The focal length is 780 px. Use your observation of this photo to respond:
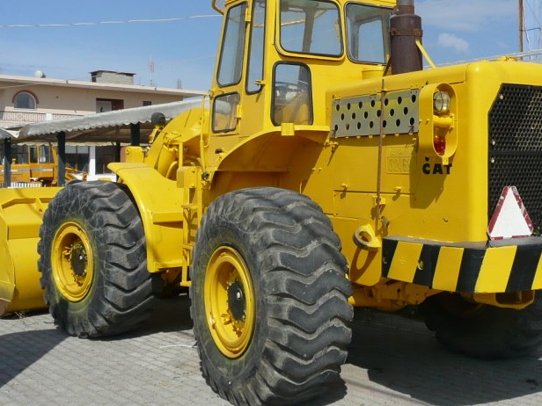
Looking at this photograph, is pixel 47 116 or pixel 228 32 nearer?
pixel 228 32

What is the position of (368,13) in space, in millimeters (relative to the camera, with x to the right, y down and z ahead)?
(839, -1642, 6625)

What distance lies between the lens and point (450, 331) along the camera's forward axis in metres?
6.70

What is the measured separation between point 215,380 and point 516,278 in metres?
2.28

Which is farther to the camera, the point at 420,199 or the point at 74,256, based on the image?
the point at 74,256

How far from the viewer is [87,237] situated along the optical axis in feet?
24.7

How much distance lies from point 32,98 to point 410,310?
4287 cm

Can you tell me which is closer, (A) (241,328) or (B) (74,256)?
(A) (241,328)

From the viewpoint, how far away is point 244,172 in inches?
261

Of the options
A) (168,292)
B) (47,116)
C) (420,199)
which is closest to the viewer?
(420,199)

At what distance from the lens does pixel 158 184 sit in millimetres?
7683

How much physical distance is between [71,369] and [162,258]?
123 cm

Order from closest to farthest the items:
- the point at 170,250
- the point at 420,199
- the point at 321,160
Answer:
1. the point at 420,199
2. the point at 321,160
3. the point at 170,250

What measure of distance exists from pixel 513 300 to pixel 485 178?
1.02m

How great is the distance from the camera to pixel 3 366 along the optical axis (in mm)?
6796

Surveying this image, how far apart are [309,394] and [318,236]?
103cm

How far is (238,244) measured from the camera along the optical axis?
17.7 ft

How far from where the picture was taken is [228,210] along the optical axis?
557 cm

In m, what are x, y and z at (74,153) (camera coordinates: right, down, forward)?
(-10.80, -2.76, 43.77)

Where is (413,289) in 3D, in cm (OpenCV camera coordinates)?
(101, 62, 547)

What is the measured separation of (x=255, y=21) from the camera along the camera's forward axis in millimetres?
6358

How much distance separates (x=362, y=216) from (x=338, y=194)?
0.35 metres

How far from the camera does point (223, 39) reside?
6910mm
